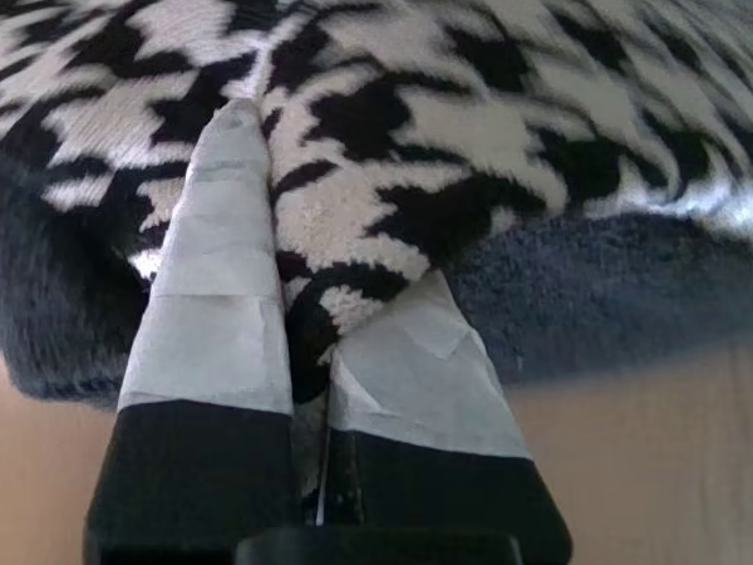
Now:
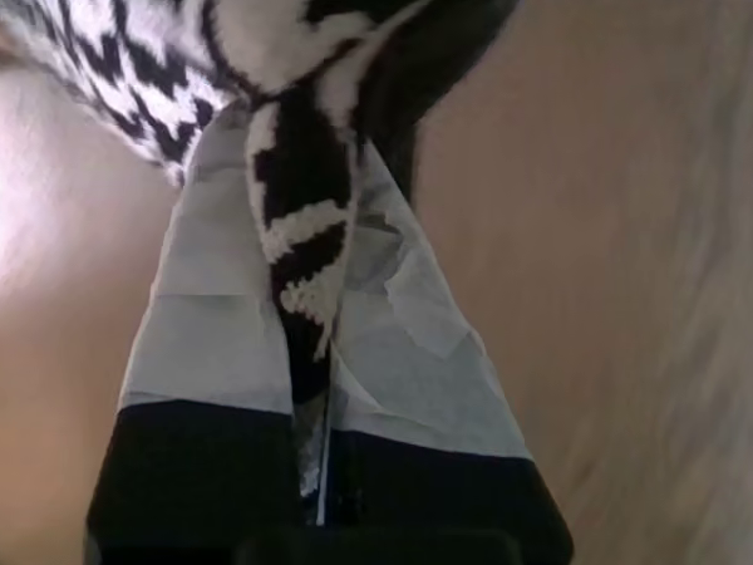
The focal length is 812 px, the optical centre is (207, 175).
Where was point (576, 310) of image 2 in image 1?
out of view
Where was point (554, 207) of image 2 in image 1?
[640, 485]
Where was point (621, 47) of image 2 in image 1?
[734, 385]
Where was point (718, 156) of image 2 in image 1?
out of view
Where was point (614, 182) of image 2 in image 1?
[698, 483]
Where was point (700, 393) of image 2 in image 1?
out of view
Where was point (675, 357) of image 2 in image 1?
out of view
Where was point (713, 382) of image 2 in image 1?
out of view
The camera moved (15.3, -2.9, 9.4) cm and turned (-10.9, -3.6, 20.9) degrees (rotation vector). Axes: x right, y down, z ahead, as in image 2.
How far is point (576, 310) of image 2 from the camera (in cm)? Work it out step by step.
Match in image 1: out of view, so can't triangulate
Depth by eye ≈ 38.0 cm
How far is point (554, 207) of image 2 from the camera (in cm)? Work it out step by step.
Match in image 1: (640, 485)
Lens distortion: small
Corrected for the turn = (640, 485) rotated by (10.9, 3.6, -20.9) degrees = (747, 149)
Shift in x = 747 − 554 = 193 px
Pixels from centre = 747 − 207 = 540 px
Depth = (focal length × move right − pixels from centre × move ahead) ÷ shift = (812 × 15.3 − 540 × 9.4) ÷ 193 = (12423.6 − 5076) ÷ 193 = 7347.6 ÷ 193 = 38.1 cm
